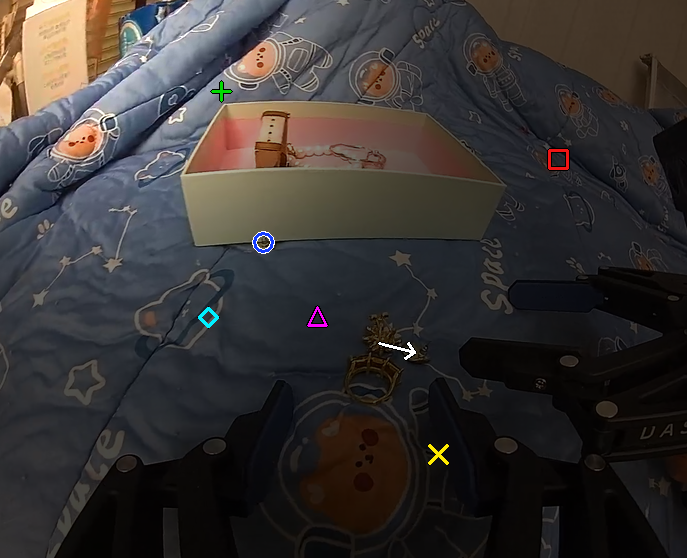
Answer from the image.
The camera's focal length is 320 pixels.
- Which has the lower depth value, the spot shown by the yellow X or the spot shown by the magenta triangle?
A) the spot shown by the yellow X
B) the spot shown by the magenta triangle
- A)
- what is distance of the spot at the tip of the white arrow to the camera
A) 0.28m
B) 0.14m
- B)
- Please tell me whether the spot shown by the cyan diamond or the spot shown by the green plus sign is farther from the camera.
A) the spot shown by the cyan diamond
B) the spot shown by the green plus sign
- B)
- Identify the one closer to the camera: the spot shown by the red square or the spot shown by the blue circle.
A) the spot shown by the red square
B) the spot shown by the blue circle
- B)
